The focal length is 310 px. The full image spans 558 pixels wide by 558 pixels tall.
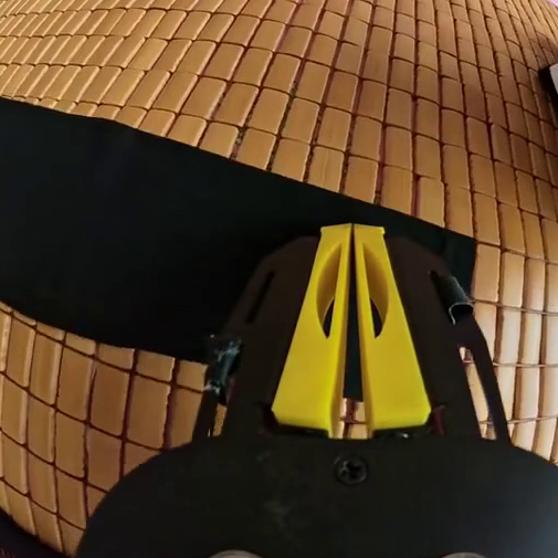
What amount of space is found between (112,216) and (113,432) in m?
0.138

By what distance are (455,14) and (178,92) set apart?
355 millimetres

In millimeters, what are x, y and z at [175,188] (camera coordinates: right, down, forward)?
(-72, -58, 201)

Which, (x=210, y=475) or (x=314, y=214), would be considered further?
(x=314, y=214)

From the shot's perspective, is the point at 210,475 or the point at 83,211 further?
the point at 83,211

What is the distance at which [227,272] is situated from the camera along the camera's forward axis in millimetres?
193

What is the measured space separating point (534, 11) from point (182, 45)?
0.575m

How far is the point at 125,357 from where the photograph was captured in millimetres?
185

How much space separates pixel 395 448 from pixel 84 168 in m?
0.250

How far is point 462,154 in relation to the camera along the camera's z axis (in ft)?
0.703

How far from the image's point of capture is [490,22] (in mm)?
252

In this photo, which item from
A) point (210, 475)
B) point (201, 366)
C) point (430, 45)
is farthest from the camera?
point (430, 45)

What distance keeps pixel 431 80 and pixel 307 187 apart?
176mm

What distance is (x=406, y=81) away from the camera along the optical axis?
22.7 centimetres

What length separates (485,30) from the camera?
0.249 metres

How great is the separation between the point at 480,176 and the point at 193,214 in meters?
0.226

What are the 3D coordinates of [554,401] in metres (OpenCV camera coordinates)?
(0.216, 0.114, 0.179)

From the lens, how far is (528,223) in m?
0.203

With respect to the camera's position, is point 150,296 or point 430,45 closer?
point 150,296

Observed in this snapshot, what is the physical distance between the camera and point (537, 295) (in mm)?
193

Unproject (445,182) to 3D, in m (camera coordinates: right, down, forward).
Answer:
(0.129, -0.074, 0.208)

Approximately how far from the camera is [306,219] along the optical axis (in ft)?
0.653

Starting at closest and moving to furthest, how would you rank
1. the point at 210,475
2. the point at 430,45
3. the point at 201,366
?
the point at 210,475 → the point at 201,366 → the point at 430,45
